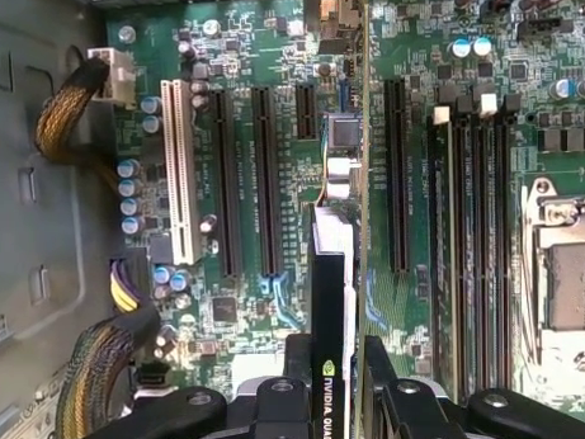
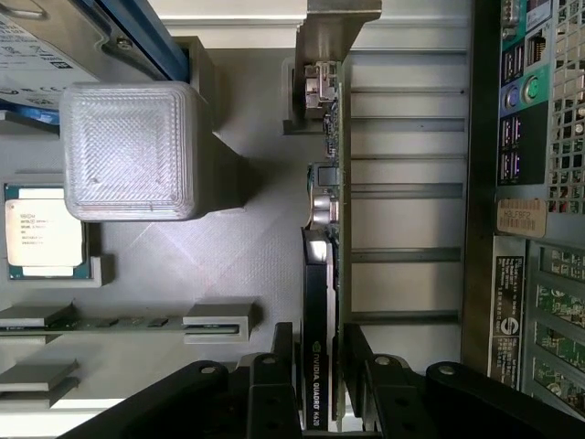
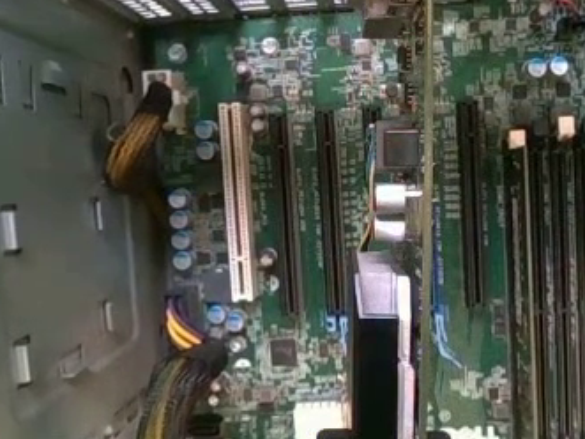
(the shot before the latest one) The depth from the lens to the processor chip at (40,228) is 197 mm.
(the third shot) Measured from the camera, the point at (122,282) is 283 mm away.
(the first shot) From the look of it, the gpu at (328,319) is 139 mm from the camera.
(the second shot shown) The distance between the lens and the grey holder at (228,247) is 214 mm.
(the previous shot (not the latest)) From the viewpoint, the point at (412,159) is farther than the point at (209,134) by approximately 132 mm.
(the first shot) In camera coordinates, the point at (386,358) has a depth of 142 mm.
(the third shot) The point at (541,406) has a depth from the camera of 302 mm.
